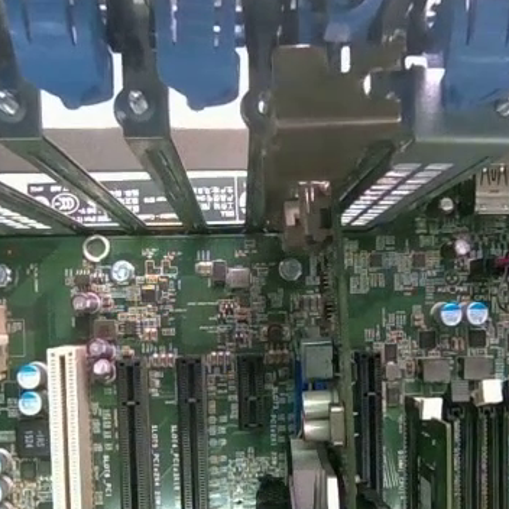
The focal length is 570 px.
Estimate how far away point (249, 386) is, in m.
0.198
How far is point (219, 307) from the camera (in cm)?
20.1
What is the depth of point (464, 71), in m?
0.085
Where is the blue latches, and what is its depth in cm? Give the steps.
Location: (191, 32)
Edges: (157, 42), (235, 38)
Apparent size = sqrt((235 - 157)^2 + (42 - 38)^2) = 78 px
Real size: about 1.1 cm
Depth = focal length * real size / apparent size = 570 * 1.1 / 78 = 8.0 cm
